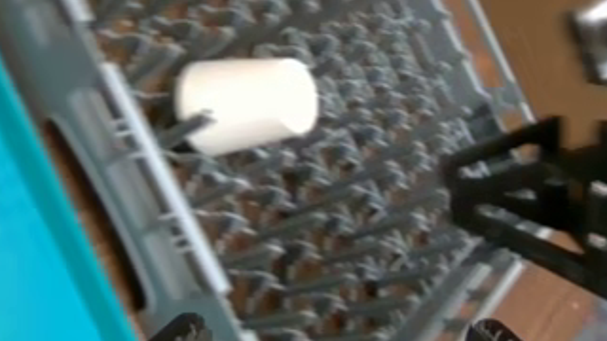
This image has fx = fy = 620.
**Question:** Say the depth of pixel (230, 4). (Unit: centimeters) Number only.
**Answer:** 57.7

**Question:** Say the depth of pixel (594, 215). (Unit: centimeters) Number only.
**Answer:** 25.5

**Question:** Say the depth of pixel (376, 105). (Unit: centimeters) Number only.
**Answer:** 66.5

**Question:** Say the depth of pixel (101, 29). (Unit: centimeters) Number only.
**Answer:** 48.2

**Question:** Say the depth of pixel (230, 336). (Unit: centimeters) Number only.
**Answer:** 40.2

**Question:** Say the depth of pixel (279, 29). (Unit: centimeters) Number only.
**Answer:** 60.6

